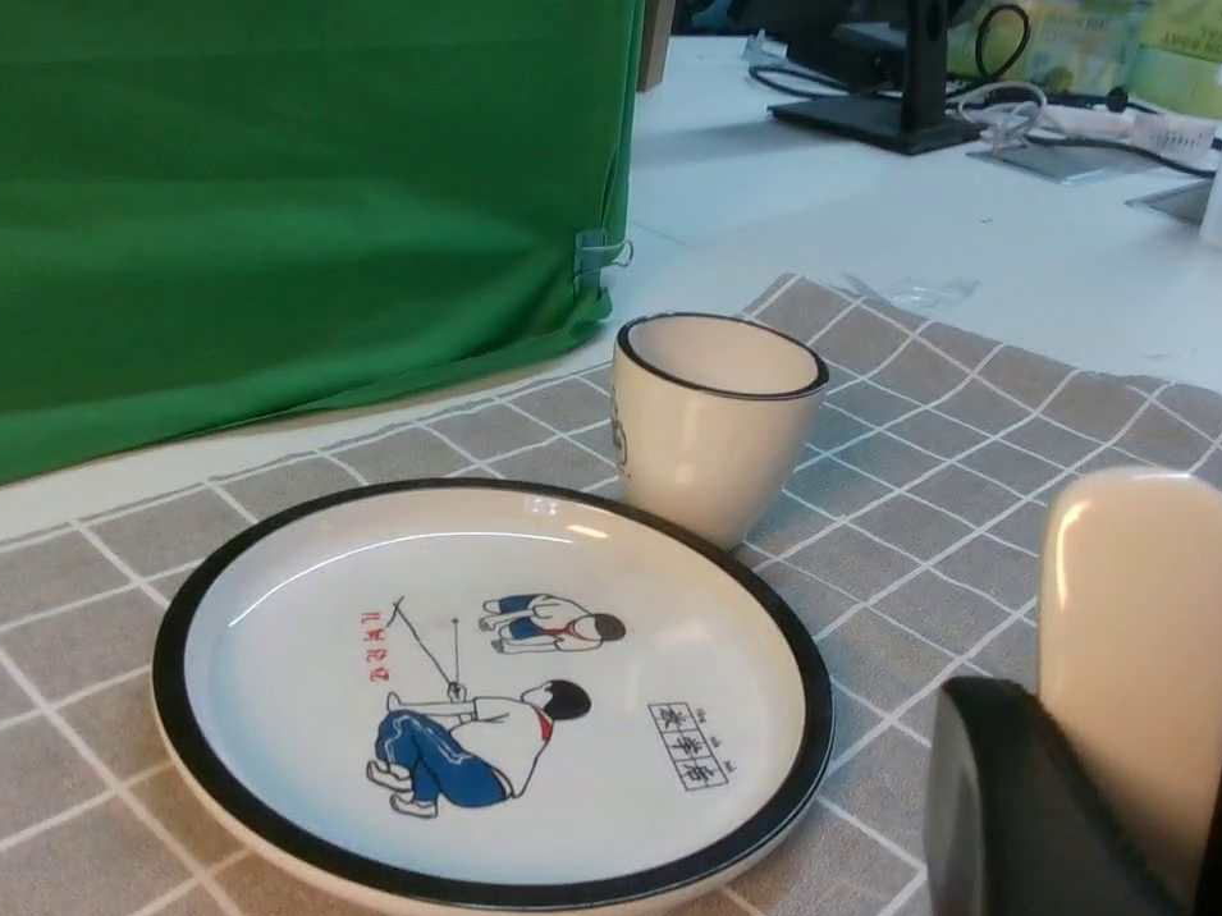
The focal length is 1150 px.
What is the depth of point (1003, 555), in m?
0.474
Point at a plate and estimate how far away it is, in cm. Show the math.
Location: (495, 699)
Edge pixels: (154, 699), (831, 699)
Size in the image = 831 - 154 = 677 px
Physical size: about 18.3 cm
Distance from the camera = focal length * physical size / size in the image = 1150 * 18.3 / 677 = 31.1 cm
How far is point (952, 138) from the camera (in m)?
1.214
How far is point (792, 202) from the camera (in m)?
0.913
